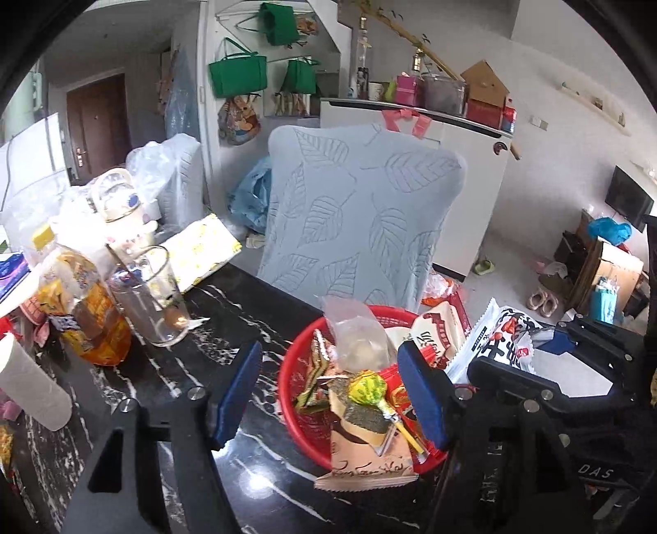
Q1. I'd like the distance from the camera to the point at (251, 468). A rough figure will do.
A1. 18 centimetres.

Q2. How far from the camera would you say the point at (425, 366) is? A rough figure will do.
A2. 9 centimetres.

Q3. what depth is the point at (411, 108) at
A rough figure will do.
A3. 109 centimetres.

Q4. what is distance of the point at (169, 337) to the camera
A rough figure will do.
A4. 27 centimetres.

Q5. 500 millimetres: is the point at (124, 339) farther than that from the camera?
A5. No.

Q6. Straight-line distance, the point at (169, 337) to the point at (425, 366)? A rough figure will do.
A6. 30 centimetres.

